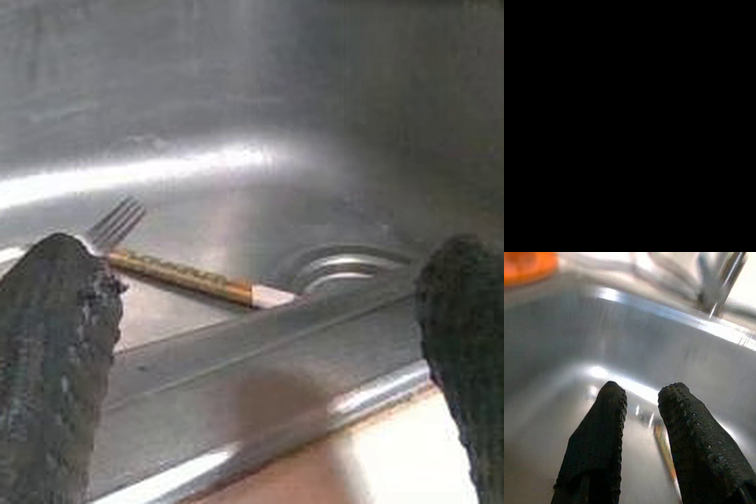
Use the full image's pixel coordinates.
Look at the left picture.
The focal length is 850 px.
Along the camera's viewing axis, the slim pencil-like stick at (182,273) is 491 millimeters out.
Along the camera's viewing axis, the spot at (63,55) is 498 millimeters out.
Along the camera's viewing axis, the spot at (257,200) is 565 millimeters out.
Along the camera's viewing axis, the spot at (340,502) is 126 millimeters out.
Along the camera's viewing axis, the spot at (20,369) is 73 millimeters out.
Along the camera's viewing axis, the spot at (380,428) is 138 millimeters out.
